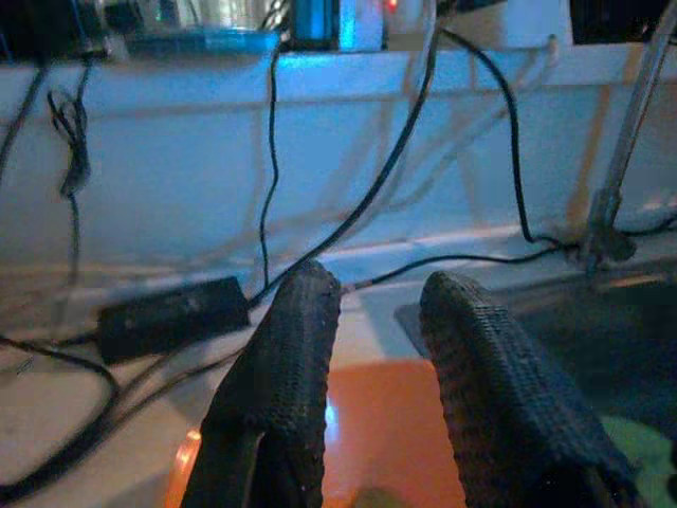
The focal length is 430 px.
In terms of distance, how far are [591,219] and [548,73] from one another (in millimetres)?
158

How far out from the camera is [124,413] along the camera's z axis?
0.327 metres

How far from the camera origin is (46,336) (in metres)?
0.394

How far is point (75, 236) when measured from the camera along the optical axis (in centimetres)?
38.0

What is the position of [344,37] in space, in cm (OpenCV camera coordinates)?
(0.0, -20.8, 41.0)

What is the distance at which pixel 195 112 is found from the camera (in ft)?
1.156

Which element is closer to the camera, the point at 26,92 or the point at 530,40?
the point at 26,92

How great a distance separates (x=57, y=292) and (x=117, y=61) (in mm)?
222

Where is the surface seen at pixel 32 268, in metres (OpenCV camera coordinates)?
(-0.283, 0.014, 0.383)

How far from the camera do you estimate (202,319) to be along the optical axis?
0.397m

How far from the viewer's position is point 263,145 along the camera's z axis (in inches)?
15.02

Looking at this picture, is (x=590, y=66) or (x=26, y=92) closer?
(x=26, y=92)

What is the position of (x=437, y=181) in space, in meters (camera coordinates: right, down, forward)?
(0.100, -0.077, 0.460)

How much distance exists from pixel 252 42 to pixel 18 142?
19.9cm

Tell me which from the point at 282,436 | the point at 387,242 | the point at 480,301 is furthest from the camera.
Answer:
the point at 387,242

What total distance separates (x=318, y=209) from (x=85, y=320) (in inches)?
9.78

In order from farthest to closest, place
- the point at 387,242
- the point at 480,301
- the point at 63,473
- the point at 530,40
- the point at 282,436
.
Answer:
the point at 387,242
the point at 530,40
the point at 63,473
the point at 480,301
the point at 282,436

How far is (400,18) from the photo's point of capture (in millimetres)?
389

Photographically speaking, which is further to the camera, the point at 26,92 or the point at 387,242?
the point at 387,242

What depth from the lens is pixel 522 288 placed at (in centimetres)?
47.6

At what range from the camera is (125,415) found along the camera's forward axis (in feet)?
1.064

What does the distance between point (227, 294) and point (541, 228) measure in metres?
0.380

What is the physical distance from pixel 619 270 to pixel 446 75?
319mm
